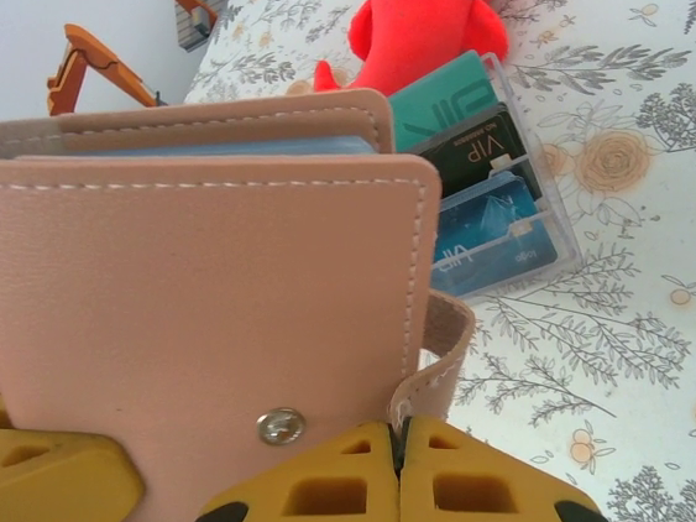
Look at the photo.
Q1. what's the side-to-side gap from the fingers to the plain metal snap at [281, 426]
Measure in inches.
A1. left: 1

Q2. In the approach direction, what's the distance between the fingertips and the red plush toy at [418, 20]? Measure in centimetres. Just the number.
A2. 29

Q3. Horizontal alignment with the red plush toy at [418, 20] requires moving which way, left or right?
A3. right

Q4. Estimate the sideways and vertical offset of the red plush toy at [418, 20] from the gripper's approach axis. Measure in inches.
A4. right: 1 and up: 3

